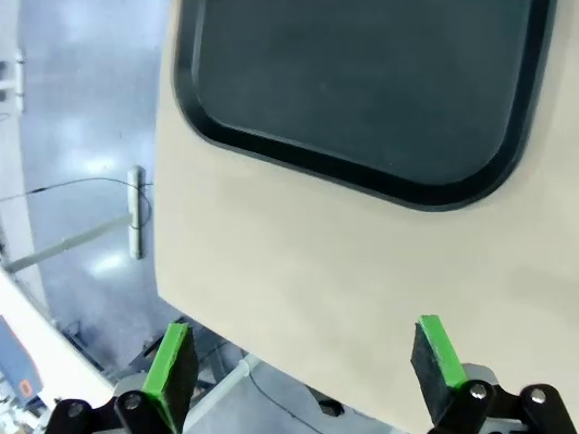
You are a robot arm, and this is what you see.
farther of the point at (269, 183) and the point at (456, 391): point at (269, 183)
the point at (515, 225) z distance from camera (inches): 8.4
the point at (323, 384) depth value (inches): 13.2
